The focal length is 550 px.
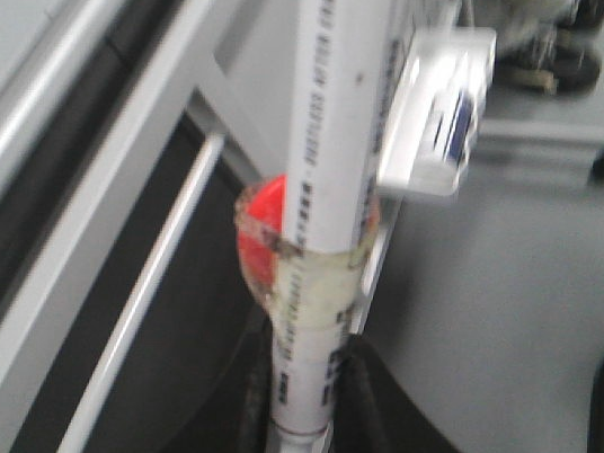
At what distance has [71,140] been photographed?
21.3 centimetres

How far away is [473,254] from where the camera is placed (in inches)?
38.65

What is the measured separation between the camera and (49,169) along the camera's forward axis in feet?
0.675

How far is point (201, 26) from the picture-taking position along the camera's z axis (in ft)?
0.837

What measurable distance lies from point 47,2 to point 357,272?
0.516 ft

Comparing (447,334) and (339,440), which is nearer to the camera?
(339,440)

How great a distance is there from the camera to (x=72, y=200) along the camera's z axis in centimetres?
21.6

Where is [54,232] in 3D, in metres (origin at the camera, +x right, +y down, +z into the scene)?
(-0.092, 0.002, 0.210)

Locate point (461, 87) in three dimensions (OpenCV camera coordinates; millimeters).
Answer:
(158, -138, 550)

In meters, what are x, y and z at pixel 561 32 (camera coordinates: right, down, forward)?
(0.536, -0.401, 1.146)

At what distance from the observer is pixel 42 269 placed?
20.4 centimetres

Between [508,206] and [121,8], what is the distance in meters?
0.910

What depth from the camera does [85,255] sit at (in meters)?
0.214

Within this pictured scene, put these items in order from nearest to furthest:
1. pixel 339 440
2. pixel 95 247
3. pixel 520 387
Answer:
pixel 339 440 < pixel 95 247 < pixel 520 387

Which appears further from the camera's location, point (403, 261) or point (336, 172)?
point (403, 261)

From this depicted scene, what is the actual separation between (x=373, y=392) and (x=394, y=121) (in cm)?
50.7

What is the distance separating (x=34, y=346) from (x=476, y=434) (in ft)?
2.603

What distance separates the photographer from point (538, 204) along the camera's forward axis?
99.7 cm

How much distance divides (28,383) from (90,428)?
0.166 feet

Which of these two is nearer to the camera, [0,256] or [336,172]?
[336,172]

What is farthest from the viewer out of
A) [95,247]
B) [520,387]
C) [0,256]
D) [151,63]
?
[520,387]

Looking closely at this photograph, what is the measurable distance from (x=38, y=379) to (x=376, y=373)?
6.21 inches

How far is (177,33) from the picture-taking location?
24.8 centimetres
